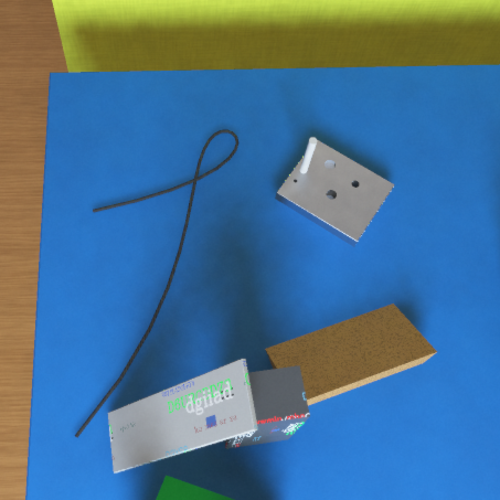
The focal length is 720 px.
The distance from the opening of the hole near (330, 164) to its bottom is 0.4 cm.
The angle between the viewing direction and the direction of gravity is 23 degrees.
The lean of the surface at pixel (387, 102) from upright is 90 degrees.
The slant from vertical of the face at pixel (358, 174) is 89 degrees.
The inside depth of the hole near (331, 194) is 1.3 cm.
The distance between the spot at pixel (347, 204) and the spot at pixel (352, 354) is 17.2 cm.
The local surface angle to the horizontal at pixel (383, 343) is 34 degrees.
